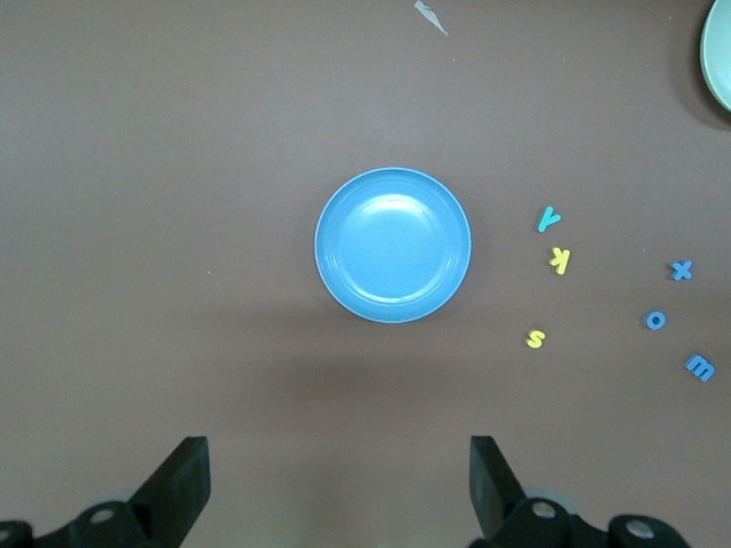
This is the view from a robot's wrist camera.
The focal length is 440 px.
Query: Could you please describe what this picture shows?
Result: A robot gripper's two dark jaws are seen over a grey-brown surface holding a round plate, several small colourful letters and part of another pale dish at the edge.
Query: the point at column 234, row 499 further than 100 cm from cam
True or false?
Result: false
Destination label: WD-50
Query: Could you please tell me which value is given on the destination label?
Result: WD-50
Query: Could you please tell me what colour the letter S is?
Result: Yellow
Query: Where along the depth axis is the point at column 324, row 394, counting from the camera (cm)? Round it.
Result: 62 cm
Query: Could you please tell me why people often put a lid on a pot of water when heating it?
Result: A lid keeps the heat in, so the water boils sooner.
Query: How much distance lies between the blue plate at column 391, row 244 and the point at column 53, row 500, point to point (cm)? Round it.
Result: 61 cm
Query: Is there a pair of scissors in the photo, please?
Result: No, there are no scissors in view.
